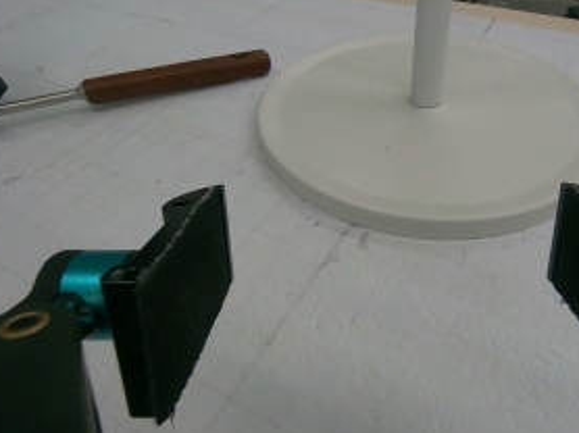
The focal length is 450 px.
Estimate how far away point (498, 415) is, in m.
0.149
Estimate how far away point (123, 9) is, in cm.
44.1
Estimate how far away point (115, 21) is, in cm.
41.9
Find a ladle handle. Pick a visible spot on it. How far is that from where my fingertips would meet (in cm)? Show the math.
Where the fingertips would meet: pixel (379, 230), depth ≈ 11.2 cm
Ladle handle: pixel (175, 75), depth ≈ 30.1 cm
Ahead = object depth - fingertip depth = 30.1 - 11.2 = 18.9 cm
Right of the fingertips ≈ -12.0 cm
Down from the fingertips ≈ -8.9 cm
Straight-line distance = √(ahead² + right² + down²) = √(18.9² + (-12.0)² + (-8.9)²) = 24.1 cm
